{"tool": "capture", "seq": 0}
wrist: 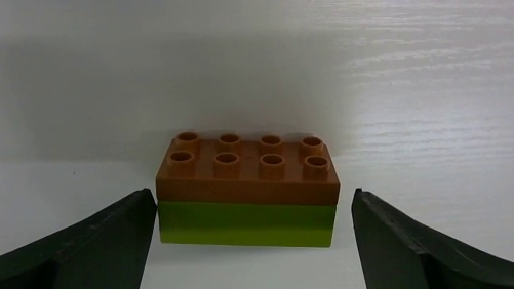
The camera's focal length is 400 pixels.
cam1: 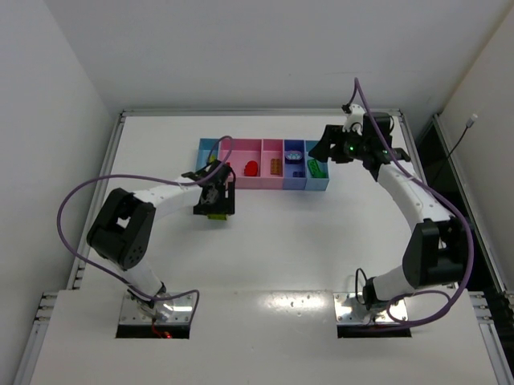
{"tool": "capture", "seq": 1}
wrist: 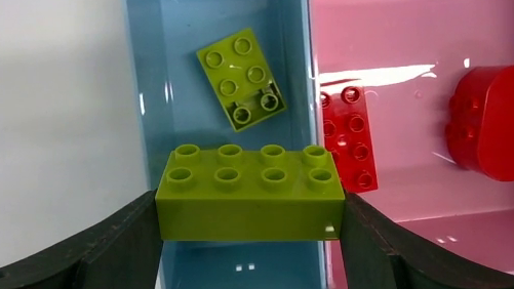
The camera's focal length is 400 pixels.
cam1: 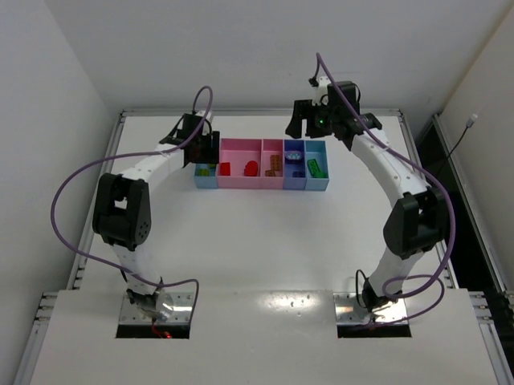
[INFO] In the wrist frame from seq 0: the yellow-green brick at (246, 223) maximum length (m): 0.063
